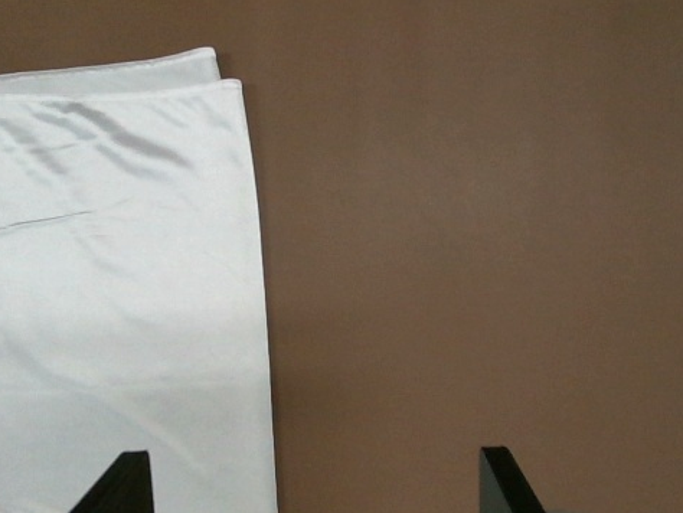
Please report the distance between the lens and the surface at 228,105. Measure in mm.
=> about 633 mm
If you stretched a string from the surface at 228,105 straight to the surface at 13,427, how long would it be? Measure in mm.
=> about 445 mm
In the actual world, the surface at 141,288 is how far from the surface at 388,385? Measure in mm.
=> about 303 mm
